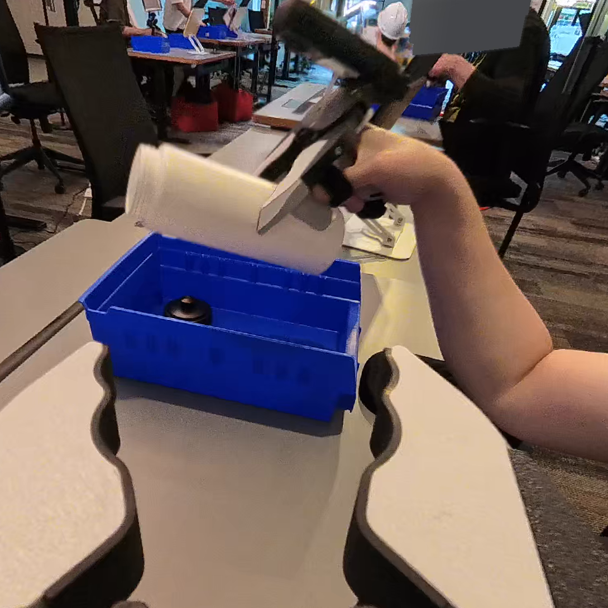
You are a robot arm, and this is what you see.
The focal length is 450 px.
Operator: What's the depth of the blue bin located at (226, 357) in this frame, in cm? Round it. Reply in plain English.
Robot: Around 45 cm.
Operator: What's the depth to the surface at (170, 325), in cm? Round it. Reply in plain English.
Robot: Its depth is about 44 cm.
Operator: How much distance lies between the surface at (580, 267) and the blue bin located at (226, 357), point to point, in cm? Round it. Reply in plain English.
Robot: Looks like 307 cm.
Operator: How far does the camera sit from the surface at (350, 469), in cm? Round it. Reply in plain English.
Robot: It's about 43 cm away.
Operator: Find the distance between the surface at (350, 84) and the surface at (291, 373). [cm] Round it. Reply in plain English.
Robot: Looks like 26 cm.
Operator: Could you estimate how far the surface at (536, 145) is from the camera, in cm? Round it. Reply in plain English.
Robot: Maybe 206 cm.
